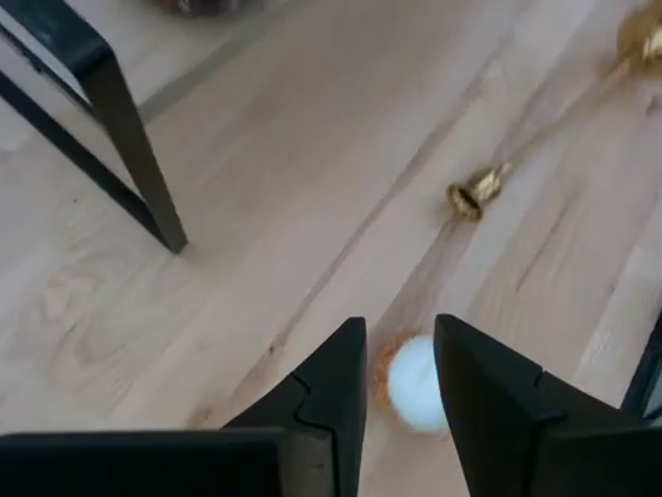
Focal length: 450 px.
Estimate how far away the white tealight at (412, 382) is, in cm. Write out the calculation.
Physical span ≈ 5.2 cm
Edges: (405, 341), (422, 433)
Span in pixels = √((422 - 405)² + (433 - 341)²) = 94 px
Distance = focal length · physical span / span in pixels = 450 · 5.2 / 94 = 24.9 cm
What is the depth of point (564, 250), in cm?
34.2
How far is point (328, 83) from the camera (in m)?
0.320
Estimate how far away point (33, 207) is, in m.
0.253
